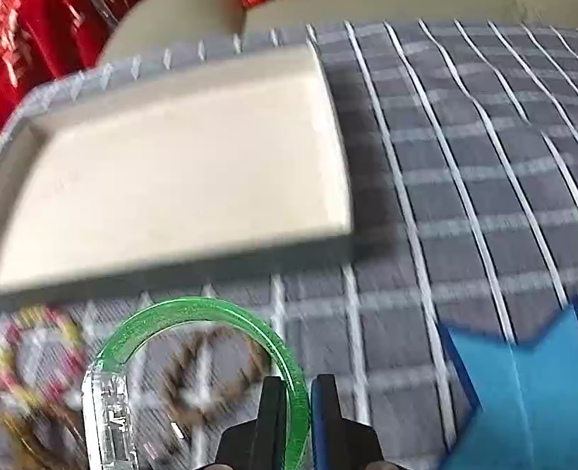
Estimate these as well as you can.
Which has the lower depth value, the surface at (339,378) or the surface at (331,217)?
surface at (339,378)
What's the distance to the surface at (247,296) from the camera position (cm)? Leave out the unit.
23.6
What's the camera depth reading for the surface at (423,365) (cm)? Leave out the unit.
19.5
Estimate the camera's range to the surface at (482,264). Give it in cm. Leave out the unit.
22.4
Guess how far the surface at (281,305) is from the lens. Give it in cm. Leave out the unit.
22.9
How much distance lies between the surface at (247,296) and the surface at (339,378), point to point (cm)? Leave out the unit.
7.0
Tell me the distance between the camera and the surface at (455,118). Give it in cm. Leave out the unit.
30.2
